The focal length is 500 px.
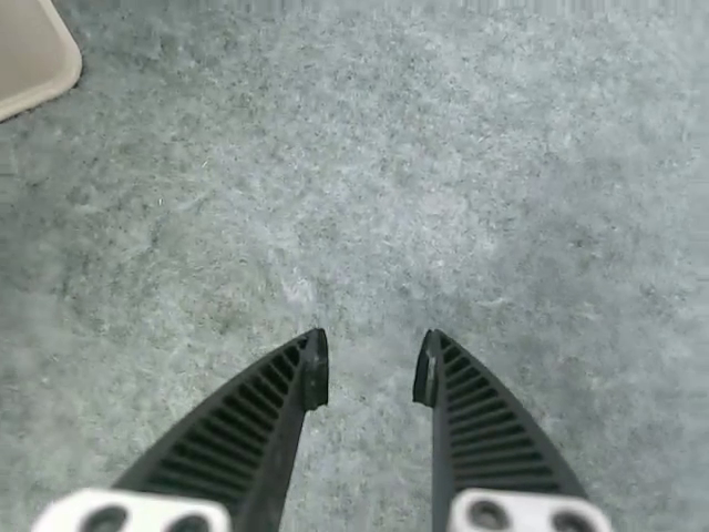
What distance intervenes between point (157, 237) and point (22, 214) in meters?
0.061

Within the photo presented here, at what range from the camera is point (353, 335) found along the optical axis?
0.756 feet

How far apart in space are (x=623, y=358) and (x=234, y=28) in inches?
9.89

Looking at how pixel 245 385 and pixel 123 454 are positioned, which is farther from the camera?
pixel 123 454

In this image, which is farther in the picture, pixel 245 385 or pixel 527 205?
pixel 527 205

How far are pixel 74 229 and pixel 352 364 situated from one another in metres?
0.140

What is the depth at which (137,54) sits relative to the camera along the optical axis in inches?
9.86

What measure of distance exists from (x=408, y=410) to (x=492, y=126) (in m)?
0.147

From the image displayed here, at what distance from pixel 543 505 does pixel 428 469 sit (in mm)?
159

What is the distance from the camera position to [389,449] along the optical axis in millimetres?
224

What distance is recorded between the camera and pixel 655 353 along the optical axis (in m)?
0.243

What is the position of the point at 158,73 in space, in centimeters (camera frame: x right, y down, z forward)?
(-9.4, -9.2, 24.9)

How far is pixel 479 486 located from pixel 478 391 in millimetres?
27

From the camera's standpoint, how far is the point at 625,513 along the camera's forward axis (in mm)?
228

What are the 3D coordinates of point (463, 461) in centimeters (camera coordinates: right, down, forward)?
(2.0, 3.5, 8.8)

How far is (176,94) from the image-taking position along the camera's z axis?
0.813 feet

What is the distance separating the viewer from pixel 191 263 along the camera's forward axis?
0.231 meters

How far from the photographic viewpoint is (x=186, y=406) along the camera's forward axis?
0.220 metres

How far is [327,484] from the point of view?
22.0 cm

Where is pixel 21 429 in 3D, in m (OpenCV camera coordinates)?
(-0.139, 0.071, 0.213)

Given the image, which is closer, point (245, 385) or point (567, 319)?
point (245, 385)
